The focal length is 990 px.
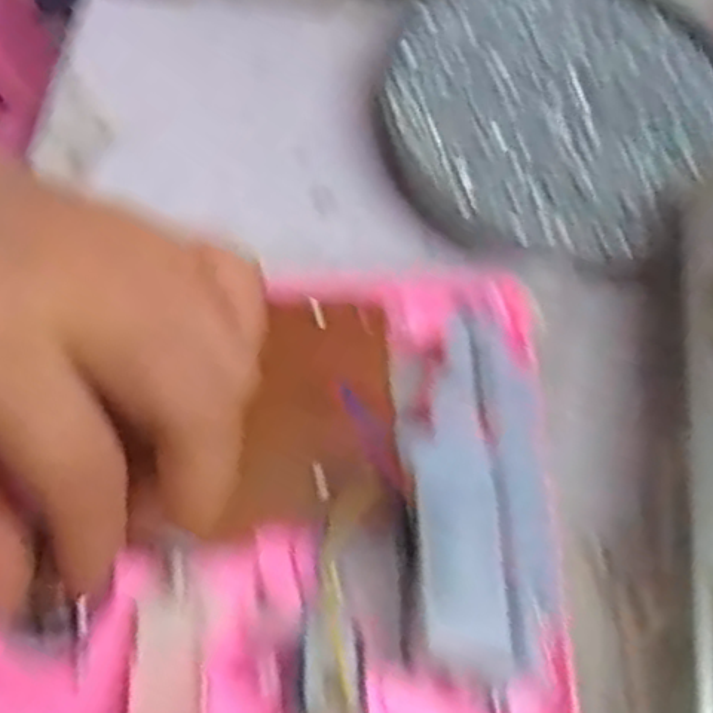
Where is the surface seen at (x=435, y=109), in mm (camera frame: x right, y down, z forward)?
(30, -93, 363)

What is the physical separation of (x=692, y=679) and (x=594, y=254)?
5.46 inches

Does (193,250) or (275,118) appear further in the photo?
(275,118)

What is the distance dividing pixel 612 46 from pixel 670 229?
8.3 centimetres

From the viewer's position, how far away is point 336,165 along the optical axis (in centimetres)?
36.2

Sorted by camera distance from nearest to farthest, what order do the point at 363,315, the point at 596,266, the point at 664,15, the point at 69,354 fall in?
1. the point at 69,354
2. the point at 363,315
3. the point at 596,266
4. the point at 664,15

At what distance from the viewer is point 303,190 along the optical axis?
0.363 metres

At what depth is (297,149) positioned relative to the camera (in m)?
0.365

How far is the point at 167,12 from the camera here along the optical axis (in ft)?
1.260

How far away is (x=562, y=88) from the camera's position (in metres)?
0.374

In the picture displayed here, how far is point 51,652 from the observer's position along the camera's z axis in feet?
0.824

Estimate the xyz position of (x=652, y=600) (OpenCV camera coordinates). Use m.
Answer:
(0.088, 0.072, 0.304)

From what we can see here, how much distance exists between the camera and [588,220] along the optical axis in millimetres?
353

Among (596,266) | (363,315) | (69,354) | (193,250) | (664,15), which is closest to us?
(69,354)

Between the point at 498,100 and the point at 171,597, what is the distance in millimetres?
220

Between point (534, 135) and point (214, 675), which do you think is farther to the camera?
point (534, 135)

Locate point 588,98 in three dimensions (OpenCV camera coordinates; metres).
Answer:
(0.089, -0.099, 0.373)

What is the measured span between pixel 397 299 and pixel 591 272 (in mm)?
89

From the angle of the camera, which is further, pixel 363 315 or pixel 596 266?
pixel 596 266

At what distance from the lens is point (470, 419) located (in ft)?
0.870

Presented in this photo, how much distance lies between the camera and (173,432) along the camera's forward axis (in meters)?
0.216

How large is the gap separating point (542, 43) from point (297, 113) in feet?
0.335

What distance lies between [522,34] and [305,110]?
0.093 meters
